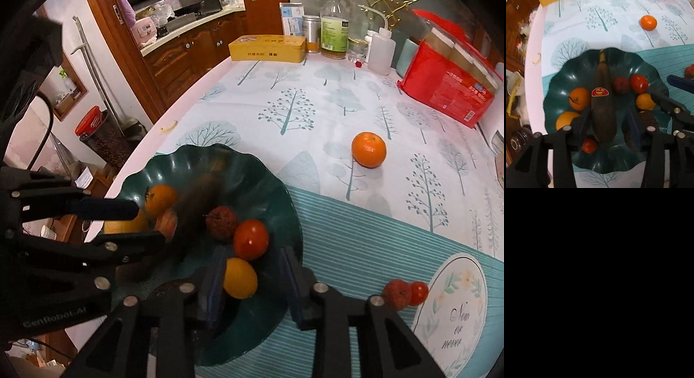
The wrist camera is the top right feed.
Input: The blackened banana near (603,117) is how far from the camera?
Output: 103 millimetres
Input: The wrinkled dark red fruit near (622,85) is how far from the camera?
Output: 173 millimetres
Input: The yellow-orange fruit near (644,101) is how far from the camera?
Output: 167 millimetres
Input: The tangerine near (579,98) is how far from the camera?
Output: 161 millimetres
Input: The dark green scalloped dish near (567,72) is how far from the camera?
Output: 189 millimetres
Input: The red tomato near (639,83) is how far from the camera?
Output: 176 millimetres
